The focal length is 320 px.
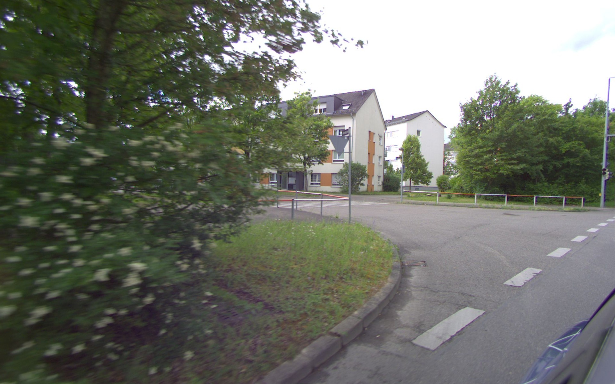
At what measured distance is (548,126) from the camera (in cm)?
2882

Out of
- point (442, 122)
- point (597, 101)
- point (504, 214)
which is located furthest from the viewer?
point (442, 122)

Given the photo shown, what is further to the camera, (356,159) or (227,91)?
(356,159)

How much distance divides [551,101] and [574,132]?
4090 millimetres

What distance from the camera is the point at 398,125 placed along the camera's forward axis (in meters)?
62.1

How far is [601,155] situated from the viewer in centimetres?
2735

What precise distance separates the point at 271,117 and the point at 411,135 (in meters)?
49.2

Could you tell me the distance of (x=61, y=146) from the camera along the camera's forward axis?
1.92m

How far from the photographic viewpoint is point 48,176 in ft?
5.86

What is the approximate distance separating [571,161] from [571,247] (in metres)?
28.0

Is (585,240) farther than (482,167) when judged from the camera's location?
No

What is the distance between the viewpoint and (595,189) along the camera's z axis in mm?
28814

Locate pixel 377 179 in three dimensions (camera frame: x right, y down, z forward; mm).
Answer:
(9980, -1235, 43075)

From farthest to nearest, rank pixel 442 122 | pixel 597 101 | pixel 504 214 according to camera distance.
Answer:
1. pixel 442 122
2. pixel 597 101
3. pixel 504 214

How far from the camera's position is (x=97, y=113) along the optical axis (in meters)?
3.14

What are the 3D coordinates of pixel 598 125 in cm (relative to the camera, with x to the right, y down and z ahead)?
(2694, -548, 2907)

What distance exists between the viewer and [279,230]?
7724 mm

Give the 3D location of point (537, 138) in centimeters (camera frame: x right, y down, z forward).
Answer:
(2020, -417, 2747)

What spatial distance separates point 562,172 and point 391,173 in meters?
28.3

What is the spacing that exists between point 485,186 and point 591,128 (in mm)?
10288

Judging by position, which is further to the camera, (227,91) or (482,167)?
(482,167)

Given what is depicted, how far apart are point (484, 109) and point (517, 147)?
416cm

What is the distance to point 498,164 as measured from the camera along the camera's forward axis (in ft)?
91.0
